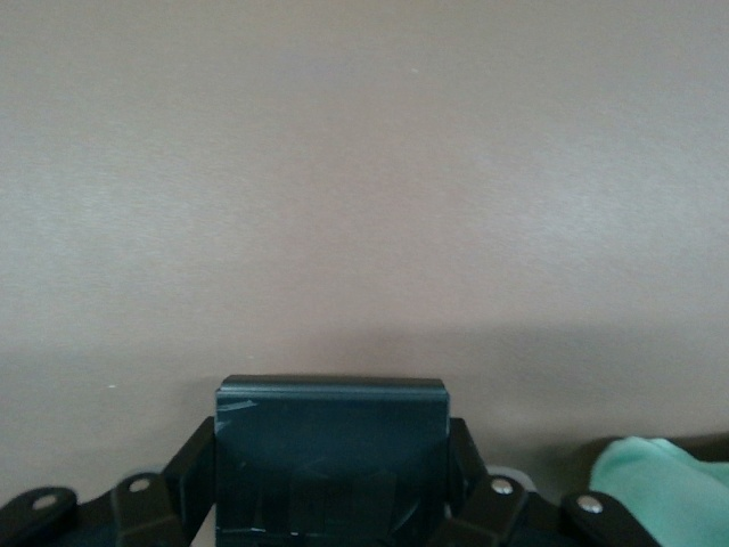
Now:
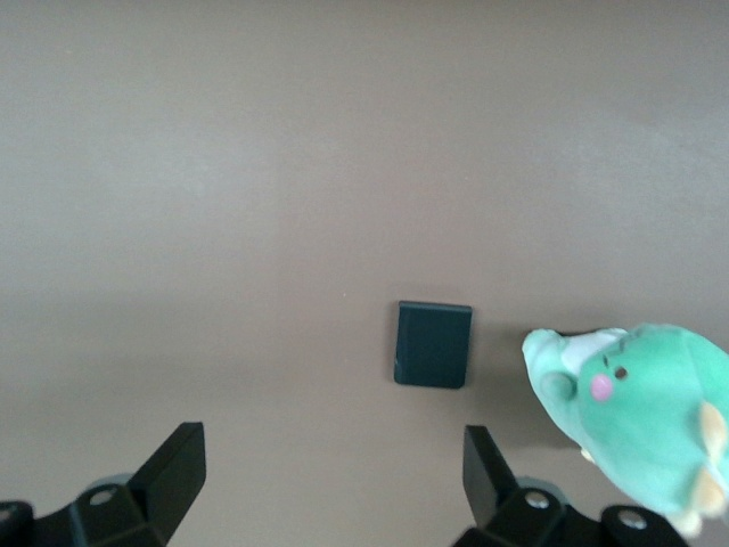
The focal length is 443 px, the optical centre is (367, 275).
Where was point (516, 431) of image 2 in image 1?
out of view
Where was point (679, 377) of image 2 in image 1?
out of view
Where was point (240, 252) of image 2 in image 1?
out of view
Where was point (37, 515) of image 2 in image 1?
on the gripper
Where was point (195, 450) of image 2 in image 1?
on the gripper
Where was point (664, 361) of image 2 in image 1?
out of view
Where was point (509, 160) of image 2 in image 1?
[516, 32]
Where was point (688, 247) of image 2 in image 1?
out of view
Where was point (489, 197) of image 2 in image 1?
[476, 119]
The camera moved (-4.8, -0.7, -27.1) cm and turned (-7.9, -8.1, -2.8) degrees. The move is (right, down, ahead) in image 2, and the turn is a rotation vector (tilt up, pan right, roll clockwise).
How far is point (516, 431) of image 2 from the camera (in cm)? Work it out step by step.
Same point in image 1: out of view, so can't triangulate
Depth by eye ≈ 45.4 cm
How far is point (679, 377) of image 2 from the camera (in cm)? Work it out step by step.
Same point in image 1: out of view, so can't triangulate
Depth by eye ≈ 26.8 cm
